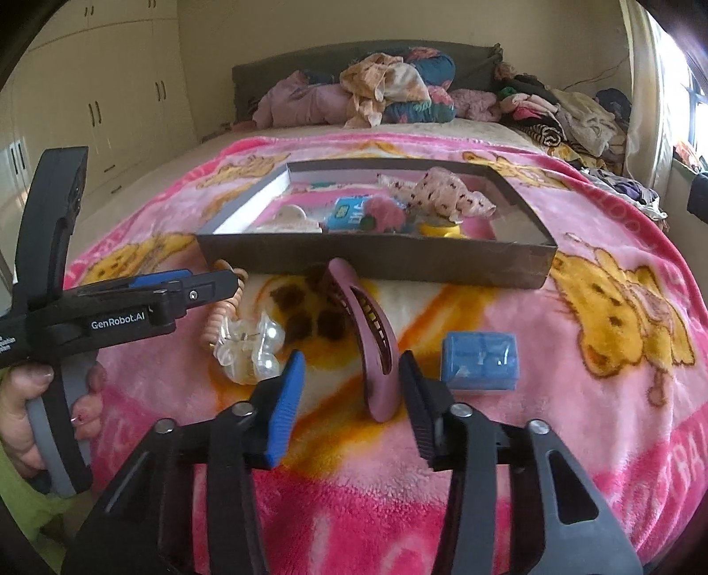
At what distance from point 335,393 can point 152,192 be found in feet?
2.976

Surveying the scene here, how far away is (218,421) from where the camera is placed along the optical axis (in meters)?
0.068

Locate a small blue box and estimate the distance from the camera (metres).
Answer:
[479, 361], 0.127 metres

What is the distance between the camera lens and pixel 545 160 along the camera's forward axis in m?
0.481

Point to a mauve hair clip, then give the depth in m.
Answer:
(367, 327), 0.141 m

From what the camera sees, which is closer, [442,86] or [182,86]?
[442,86]

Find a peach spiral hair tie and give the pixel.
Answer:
(217, 319)

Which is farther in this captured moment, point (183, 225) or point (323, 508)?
point (183, 225)

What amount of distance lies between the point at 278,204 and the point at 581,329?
0.356 meters

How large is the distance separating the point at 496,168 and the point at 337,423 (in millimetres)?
514

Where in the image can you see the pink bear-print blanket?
(620, 309)

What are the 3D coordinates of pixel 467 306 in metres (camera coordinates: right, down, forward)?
(0.080, 0.011, 0.176)

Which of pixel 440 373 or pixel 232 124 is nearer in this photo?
pixel 440 373

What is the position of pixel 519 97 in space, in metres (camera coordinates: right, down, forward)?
(0.956, -1.101, 1.027)

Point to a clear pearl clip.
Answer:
(252, 349)

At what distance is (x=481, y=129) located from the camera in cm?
93.2

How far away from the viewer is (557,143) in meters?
1.006

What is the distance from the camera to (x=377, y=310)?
162 millimetres

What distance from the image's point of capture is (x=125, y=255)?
11.60 inches

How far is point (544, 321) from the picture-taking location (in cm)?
15.5

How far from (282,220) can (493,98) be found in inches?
69.32

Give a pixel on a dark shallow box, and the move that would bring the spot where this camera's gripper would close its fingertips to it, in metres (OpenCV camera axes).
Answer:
(376, 261), offset (0.017, -0.057, 0.064)

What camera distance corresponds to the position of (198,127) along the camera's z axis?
215.7 cm
